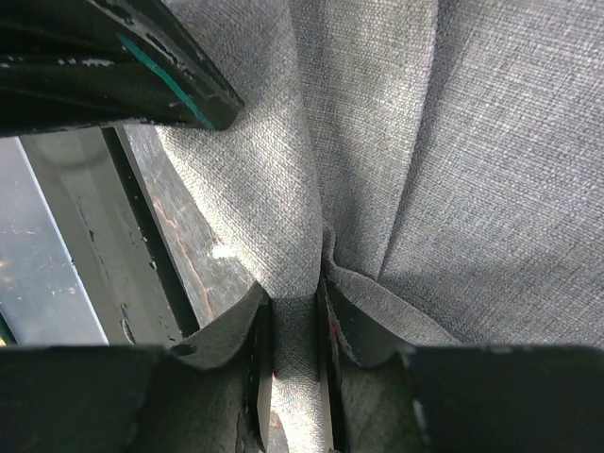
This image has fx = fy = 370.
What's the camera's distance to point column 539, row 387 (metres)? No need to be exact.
0.03 metres
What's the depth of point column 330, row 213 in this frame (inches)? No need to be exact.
6 inches
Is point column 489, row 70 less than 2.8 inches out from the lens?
Nope
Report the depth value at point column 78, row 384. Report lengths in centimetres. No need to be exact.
3 centimetres
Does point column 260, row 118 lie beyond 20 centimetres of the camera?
Nope
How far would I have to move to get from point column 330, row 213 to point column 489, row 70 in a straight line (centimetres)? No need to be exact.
7 centimetres
